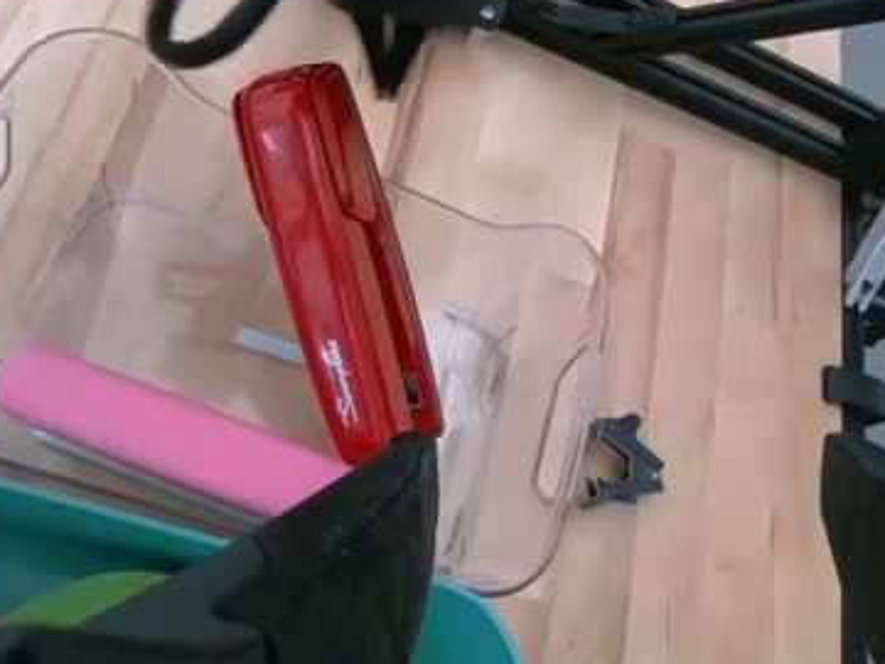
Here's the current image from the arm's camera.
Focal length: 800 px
Straight-line range from the fingertips to the loose remover near (618, 458): 35.0 centimetres.
